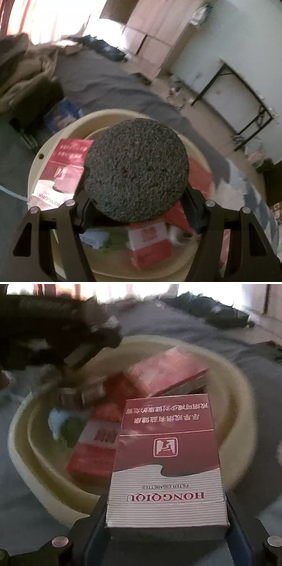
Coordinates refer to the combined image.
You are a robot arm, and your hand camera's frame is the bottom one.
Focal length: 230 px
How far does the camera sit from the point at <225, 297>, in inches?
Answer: I'd estimate 69.5 in.
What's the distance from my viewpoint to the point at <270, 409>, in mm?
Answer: I'd say 254 mm.
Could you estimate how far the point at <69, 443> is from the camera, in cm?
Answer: Somewhere near 22.8 cm.
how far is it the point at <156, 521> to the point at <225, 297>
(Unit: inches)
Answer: About 86.4 in, straight-line.
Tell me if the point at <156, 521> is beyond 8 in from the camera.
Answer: no
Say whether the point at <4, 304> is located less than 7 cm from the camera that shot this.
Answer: no
